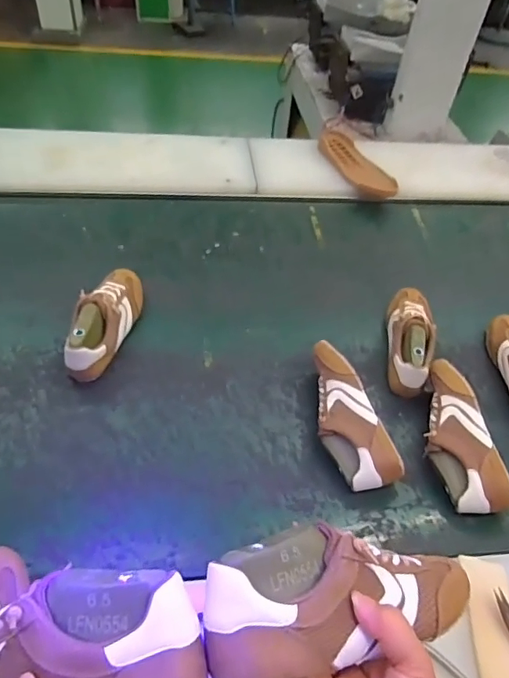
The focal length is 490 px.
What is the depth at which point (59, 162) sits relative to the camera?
1.157 m

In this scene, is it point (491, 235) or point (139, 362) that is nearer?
point (139, 362)

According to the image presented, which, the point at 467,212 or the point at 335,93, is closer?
the point at 467,212

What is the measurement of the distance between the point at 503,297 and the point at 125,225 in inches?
32.76

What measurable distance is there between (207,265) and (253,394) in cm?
33.3

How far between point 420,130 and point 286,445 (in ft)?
3.732

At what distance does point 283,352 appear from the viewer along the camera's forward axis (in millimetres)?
887

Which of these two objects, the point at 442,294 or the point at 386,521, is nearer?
the point at 386,521

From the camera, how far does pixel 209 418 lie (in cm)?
77.3

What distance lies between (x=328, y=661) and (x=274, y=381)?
536 mm

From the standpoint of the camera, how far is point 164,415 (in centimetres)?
77.1

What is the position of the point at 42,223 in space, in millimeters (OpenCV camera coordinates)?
(-460, -251, 1058)

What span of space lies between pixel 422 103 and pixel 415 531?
119.1 cm

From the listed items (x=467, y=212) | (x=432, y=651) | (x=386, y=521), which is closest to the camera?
(x=432, y=651)

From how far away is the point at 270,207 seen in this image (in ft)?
3.822

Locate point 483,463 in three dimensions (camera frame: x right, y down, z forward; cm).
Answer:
(32.4, 17.7, 68.8)

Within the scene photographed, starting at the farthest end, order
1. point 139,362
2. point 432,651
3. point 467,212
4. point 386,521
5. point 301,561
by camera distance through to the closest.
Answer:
point 467,212 > point 139,362 > point 386,521 > point 432,651 > point 301,561

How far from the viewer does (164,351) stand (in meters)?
0.846

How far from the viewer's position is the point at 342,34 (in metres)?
1.476

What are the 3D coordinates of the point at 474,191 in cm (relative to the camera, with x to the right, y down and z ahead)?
(62.2, -41.8, 137.9)

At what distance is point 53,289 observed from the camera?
0.926 metres

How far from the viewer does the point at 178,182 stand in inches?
46.67

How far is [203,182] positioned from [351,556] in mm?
1009
